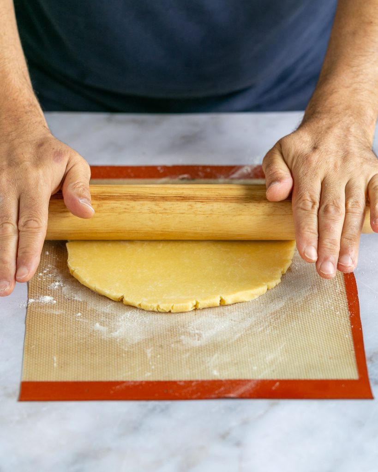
### what depth is the silicone baking mat at
707 millimetres

### The length of the pastry dough is what?
198 millimetres

### How far does the wooden rolling pin lie from the point of view of this shot?
764 millimetres

